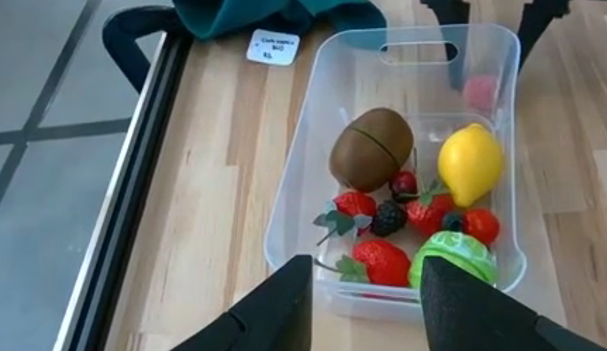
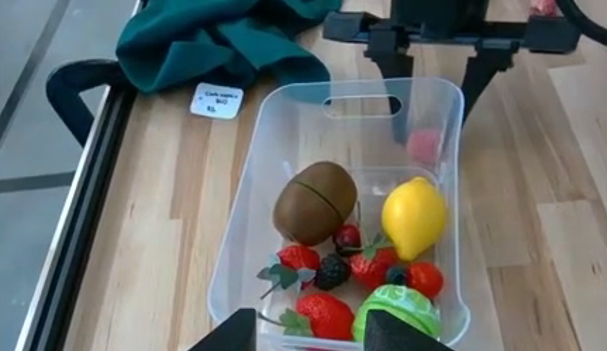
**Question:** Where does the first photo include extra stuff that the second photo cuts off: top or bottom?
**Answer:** Bottom

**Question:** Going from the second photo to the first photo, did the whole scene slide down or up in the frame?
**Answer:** Up

